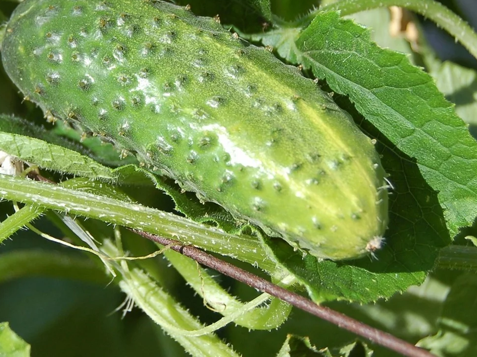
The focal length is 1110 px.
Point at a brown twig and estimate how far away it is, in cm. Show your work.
Location: (291, 297)
Endpoints: (136, 230), (433, 354)
Span in pixels = √((433 − 136)² + (354 − 230)²) = 322 px
Physical span ≈ 7.2 cm
Distance from the camera = focal length × physical span ÷ span in pixels = 1110 × 7.2 ÷ 322 = 24.8 cm
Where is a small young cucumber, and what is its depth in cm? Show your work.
Location: (201, 113)
Endpoints: (17, 9), (385, 218)
Span in pixels = √((385 − 17)² + (218 − 9)²) = 423 px
Physical span ≈ 9.5 cm
Distance from the camera = focal length × physical span ÷ span in pixels = 1110 × 9.5 ÷ 423 = 24.9 cm
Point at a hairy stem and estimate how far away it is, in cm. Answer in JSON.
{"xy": [28, 193], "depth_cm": 25.4}
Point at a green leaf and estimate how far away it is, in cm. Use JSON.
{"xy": [403, 112], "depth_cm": 25.6}
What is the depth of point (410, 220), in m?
0.259
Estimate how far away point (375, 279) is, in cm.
25.3
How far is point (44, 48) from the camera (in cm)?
26.7
